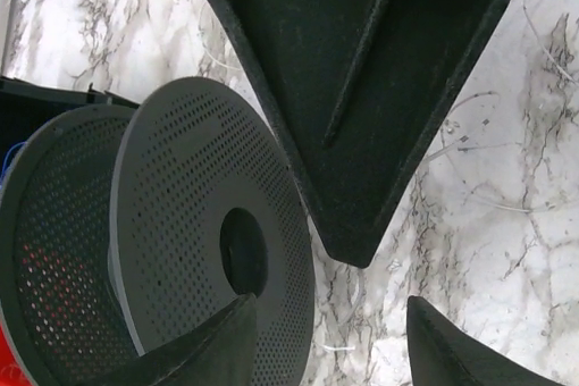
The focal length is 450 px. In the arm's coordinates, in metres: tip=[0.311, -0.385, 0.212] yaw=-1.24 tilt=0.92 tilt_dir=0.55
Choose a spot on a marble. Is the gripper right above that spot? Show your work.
Marble: at (557, 238)
Going straight down, the gripper lands at: (413, 279)
Offset right in the image: about 0.101 m
Offset up in the image: about 0.028 m
Image right, in the arm's axes = (cos(yaw), sin(yaw)) = (cos(-1.24), sin(-1.24)) = (0.325, -0.946)
Image up, in the arm's axes = (-sin(yaw), cos(yaw)) = (0.946, 0.325)
Move = offset right * image right + offset up * image up = 0.101 * (0.325, -0.946) + 0.028 * (0.946, 0.325) = (0.059, -0.086) m
Target = tip + move = (0.311, -0.385) + (0.059, -0.086) = (0.370, -0.471) m
Distance to move = sqrt(0.059^2 + (-0.086)^2) = 0.104 m
Lined up (within 0.02 m)? 0.104 >= 0.02, so no
